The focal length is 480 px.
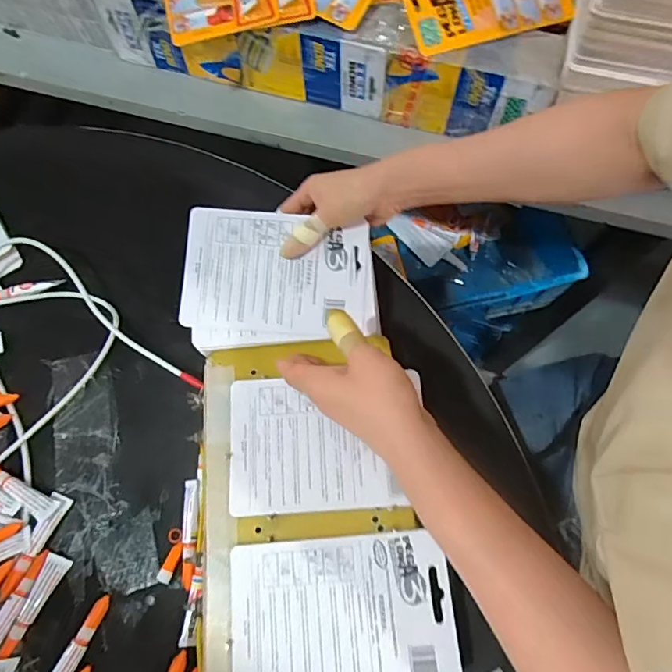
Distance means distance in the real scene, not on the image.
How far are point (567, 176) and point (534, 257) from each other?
48.7 cm

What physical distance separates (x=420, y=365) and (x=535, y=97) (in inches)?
11.44

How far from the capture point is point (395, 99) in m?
0.528

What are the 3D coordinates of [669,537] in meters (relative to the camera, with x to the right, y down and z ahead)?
(0.137, 0.082, 0.198)

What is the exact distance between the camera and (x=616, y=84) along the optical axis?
0.455 metres

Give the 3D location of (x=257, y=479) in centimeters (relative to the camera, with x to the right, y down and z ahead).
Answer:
(-6.5, 11.9, 39.7)

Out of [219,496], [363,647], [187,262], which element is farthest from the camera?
[187,262]

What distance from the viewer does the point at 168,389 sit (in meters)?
0.475

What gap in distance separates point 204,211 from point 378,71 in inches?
9.51

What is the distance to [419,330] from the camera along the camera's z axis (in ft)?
1.614

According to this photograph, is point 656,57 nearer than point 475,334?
Yes

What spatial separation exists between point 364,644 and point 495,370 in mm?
1013

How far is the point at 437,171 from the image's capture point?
1.301 feet

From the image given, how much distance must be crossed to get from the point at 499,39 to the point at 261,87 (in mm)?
271

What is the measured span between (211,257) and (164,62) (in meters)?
0.319

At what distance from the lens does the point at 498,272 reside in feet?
2.732

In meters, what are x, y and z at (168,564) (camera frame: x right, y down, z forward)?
(-0.141, 0.193, 0.405)

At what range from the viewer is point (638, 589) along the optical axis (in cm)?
20.8

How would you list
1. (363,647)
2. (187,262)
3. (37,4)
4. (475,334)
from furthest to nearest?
(475,334)
(37,4)
(187,262)
(363,647)

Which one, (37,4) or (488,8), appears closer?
(488,8)

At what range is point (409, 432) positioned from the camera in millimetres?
287

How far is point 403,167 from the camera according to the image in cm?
40.1

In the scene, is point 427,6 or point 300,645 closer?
point 300,645
